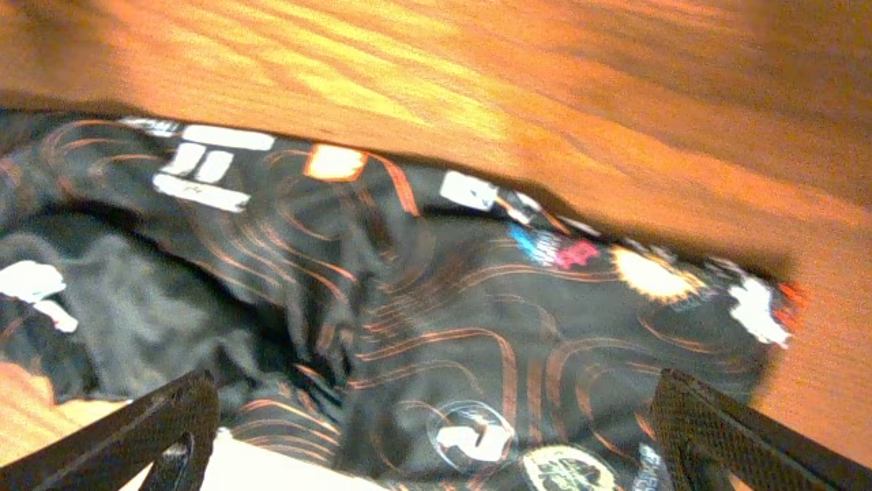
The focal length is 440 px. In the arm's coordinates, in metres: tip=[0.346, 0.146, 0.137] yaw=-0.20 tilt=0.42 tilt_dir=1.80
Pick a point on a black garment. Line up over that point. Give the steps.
Black garment: pixel (433, 338)
Going straight down, the gripper lands at: (479, 300)
Error right in the picture ≈ -0.023 m
Error up in the picture ≈ -0.021 m
Picture right, in the arm's axes = (cos(yaw), sin(yaw)) = (cos(-0.20), sin(-0.20)) = (0.980, -0.199)
Picture up, in the arm's axes = (-sin(yaw), cos(yaw)) = (0.199, 0.980)
Move = error right * picture right + error up * picture up = -0.023 * (0.980, -0.199) + (-0.021) * (0.199, 0.980) = (-0.027, -0.016) m
New position = tip + move = (0.346, 0.146) + (-0.027, -0.016) = (0.319, 0.130) m
Length of the move = sqrt((-0.027)^2 + (-0.016)^2) = 0.031 m
Lined up before the move (within 0.02 m)? 0.031 >= 0.02, so no
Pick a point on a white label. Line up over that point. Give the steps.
White label: pixel (470, 191)
Going straight down, the gripper lands at: (479, 300)
Error right in the picture ≈ -0.006 m
Error up in the picture ≈ 0.055 m
Picture right, in the arm's axes = (cos(yaw), sin(yaw)) = (cos(-0.20), sin(-0.20)) = (0.980, -0.199)
Picture up, in the arm's axes = (-sin(yaw), cos(yaw)) = (0.199, 0.980)
Move = error right * picture right + error up * picture up = -0.006 * (0.980, -0.199) + 0.055 * (0.199, 0.980) = (0.005, 0.055) m
New position = tip + move = (0.346, 0.146) + (0.005, 0.055) = (0.351, 0.201) m
Length of the move = sqrt(0.005^2 + 0.055^2) = 0.055 m
Lined up before the move (within 0.02 m)? 0.055 >= 0.02, so no
